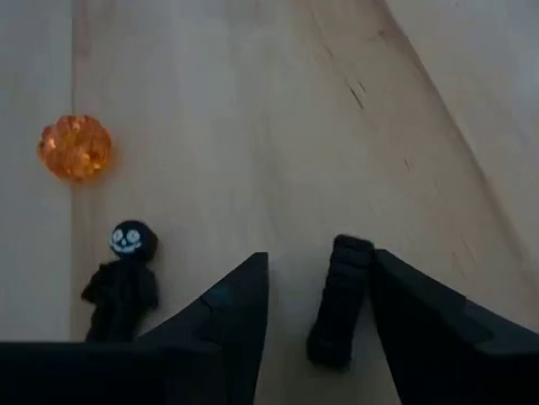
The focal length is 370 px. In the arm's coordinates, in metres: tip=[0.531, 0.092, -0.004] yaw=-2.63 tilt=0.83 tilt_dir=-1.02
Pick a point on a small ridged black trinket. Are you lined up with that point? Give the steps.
Small ridged black trinket: at (343, 298)
Where the gripper would land if it went straight down: (315, 269)
Offset right in the picture ≈ 0.008 m
Offset up in the picture ≈ -0.011 m
Picture right, in the arm's axes = (cos(yaw), sin(yaw)) = (cos(-2.63), sin(-2.63)) = (-0.872, -0.490)
Picture up, in the arm's axes = (-sin(yaw), cos(yaw)) = (0.490, -0.872)
Move = offset right × picture right + offset up × picture up = 0.008 × (-0.872, -0.490) + (-0.011) × (0.490, -0.872) = (-0.012, 0.006) m
Goal = tip + move = (0.531, 0.092) + (-0.012, 0.006) = (0.519, 0.098) m
Length of the move = √((-0.012)² + 0.006²) = 0.013 m
Lined up (within 0.02 m)? 0.013 < 0.02, so yes
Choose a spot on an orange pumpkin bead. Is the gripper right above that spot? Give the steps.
Orange pumpkin bead: at (75, 146)
Where the gripper would land if it went straight down: (315, 269)
Offset right in the picture ≈ -0.077 m
Offset up in the picture ≈ 0.038 m
Picture right, in the arm's axes = (cos(yaw), sin(yaw)) = (cos(-2.63), sin(-2.63)) = (-0.872, -0.490)
Picture up, in the arm's axes = (-sin(yaw), cos(yaw)) = (0.490, -0.872)
Move = offset right × picture right + offset up × picture up = -0.077 × (-0.872, -0.490) + 0.038 × (0.490, -0.872) = (0.086, 0.005) m
Goal = tip + move = (0.531, 0.092) + (0.086, 0.005) = (0.617, 0.097) m
Length of the move = √(0.086² + 0.005²) = 0.086 m
Lined up (within 0.02 m)? 0.086 ≥ 0.02, so no
